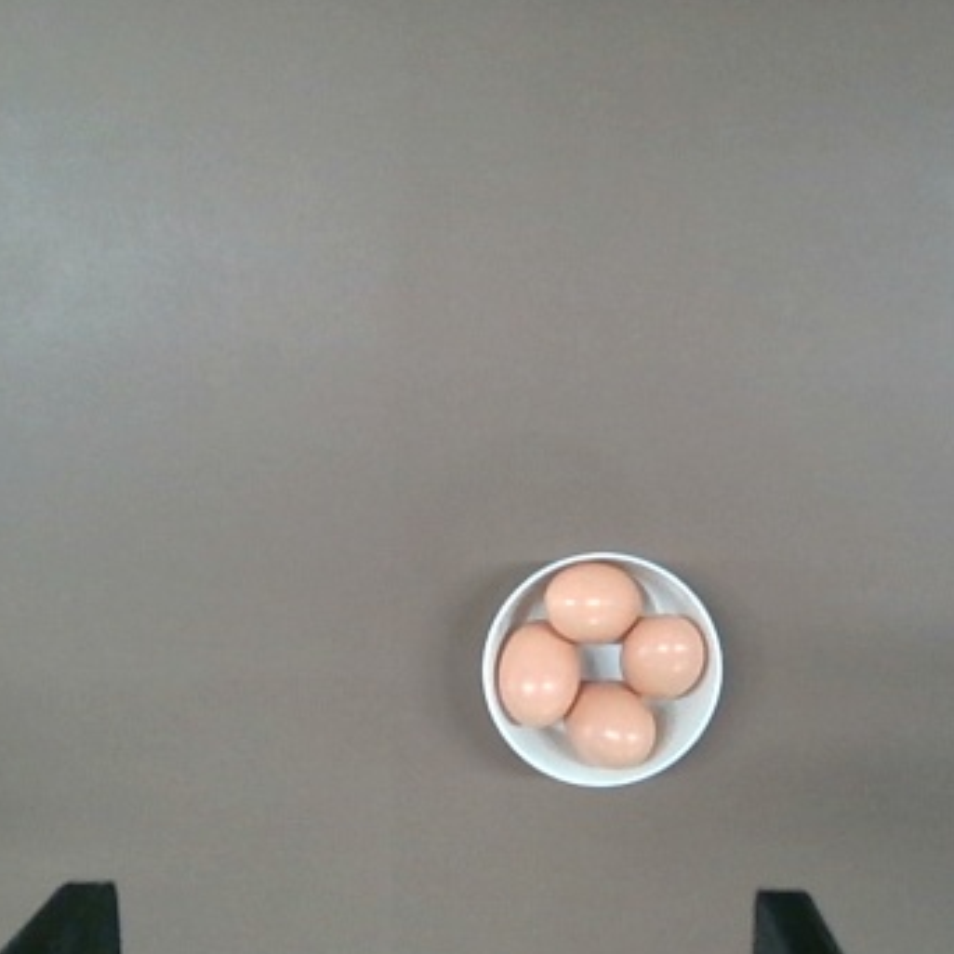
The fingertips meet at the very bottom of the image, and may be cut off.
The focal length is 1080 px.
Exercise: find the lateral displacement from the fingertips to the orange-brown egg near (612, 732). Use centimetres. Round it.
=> 6 centimetres to the right
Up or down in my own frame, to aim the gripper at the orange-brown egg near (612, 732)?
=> down
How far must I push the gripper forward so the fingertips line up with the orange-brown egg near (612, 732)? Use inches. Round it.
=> 15 inches
